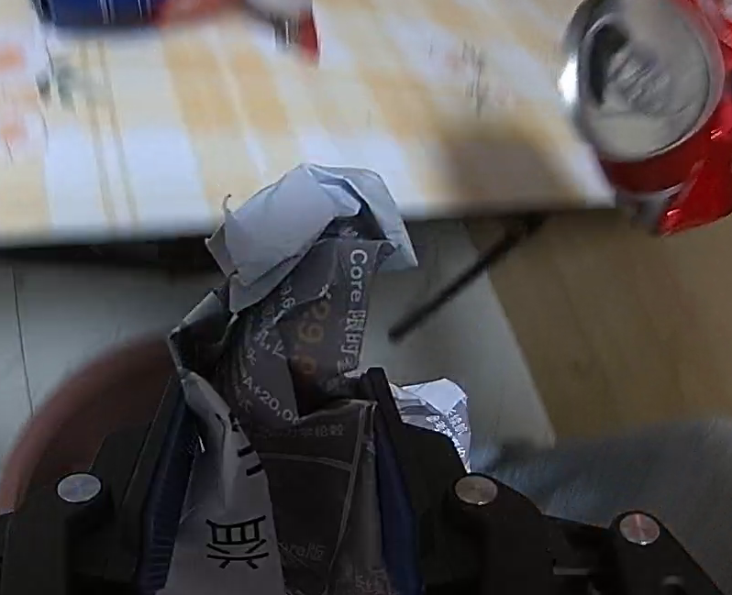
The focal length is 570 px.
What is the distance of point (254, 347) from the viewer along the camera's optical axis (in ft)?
0.360

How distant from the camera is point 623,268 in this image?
32.36 inches

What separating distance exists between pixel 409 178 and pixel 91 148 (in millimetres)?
142

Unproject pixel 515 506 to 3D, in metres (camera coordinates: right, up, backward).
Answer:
(0.023, -0.031, -0.077)

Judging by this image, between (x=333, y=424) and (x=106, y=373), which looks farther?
(x=106, y=373)

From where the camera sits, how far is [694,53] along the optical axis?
4.73 inches

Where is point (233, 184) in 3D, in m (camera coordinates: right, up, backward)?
(-0.049, 0.042, -0.201)

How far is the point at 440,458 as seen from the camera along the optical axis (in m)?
0.091

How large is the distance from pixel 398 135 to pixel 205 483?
0.682 feet

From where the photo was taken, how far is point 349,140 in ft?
0.812

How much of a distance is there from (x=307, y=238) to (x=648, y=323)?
0.833 meters

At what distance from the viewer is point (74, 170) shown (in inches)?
6.63

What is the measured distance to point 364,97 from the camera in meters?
0.269

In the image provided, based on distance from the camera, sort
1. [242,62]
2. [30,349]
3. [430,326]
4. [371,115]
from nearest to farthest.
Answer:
[242,62], [371,115], [30,349], [430,326]

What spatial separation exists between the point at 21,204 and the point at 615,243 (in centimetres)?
84.3

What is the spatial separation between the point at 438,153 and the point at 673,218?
140 mm

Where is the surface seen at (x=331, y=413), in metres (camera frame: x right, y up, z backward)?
(-0.006, -0.023, -0.108)

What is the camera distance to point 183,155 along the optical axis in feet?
0.641

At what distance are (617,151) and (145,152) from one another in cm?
15.8

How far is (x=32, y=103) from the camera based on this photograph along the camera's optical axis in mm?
169

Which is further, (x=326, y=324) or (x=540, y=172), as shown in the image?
(x=540, y=172)

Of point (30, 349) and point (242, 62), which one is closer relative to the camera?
point (242, 62)

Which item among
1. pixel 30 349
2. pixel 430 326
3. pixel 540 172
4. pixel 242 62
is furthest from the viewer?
pixel 430 326
